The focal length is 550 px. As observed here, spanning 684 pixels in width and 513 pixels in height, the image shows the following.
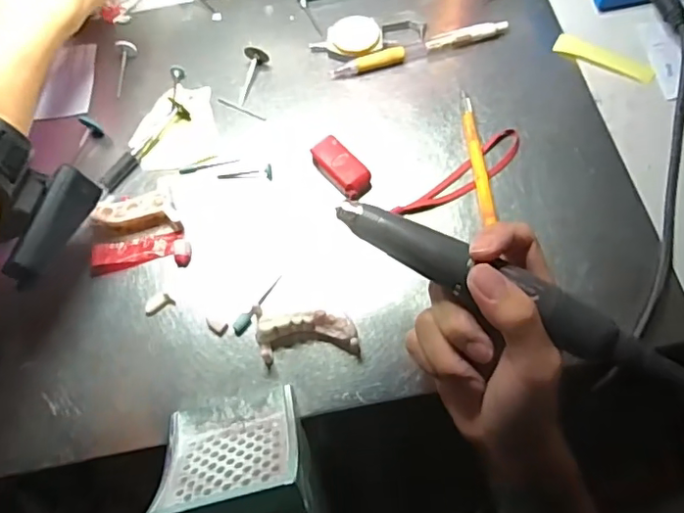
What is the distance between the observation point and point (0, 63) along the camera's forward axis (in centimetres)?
30.2

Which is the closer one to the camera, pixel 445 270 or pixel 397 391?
pixel 445 270

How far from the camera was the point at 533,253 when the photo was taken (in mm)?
284

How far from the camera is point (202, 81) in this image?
431 millimetres

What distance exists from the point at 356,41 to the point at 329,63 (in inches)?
1.03

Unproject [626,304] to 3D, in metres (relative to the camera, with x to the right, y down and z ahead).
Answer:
(0.176, 0.030, 0.342)

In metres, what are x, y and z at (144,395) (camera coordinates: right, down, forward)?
(-0.122, 0.086, 0.343)

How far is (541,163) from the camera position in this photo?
38.8cm

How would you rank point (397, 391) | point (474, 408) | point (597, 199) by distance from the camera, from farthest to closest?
point (597, 199) > point (397, 391) > point (474, 408)

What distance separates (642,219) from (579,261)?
0.054m

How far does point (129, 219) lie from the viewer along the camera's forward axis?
1.226ft

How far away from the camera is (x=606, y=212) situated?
1.221 ft

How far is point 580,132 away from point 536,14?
0.116 m

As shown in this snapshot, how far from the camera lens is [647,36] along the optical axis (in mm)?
430

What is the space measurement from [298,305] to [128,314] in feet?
0.362

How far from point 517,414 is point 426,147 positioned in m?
0.202

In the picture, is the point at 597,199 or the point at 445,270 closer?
the point at 445,270

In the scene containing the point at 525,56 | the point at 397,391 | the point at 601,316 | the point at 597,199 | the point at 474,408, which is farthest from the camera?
the point at 525,56

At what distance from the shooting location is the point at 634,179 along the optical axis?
1.253 feet

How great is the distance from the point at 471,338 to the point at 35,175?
0.261 metres

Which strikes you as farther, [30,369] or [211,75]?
[211,75]

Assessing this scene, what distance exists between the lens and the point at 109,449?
0.331 metres

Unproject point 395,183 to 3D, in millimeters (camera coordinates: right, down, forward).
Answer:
(37, -51, 385)
